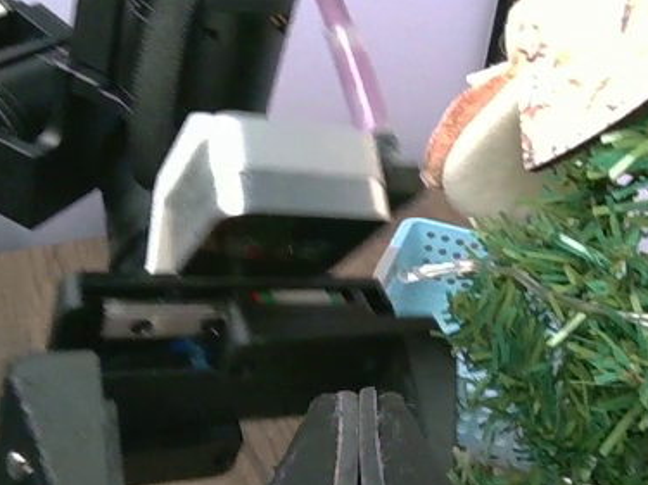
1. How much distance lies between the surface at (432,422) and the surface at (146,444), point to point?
Looks like 8.3 cm.
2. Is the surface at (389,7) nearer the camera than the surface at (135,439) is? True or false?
false
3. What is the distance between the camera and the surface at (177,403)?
The depth is 19.7 cm.
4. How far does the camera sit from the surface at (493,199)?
Its depth is about 23.4 cm.
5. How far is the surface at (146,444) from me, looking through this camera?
About 20.1 cm from the camera.
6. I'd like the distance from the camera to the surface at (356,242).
Roughly 16.9 cm from the viewpoint.
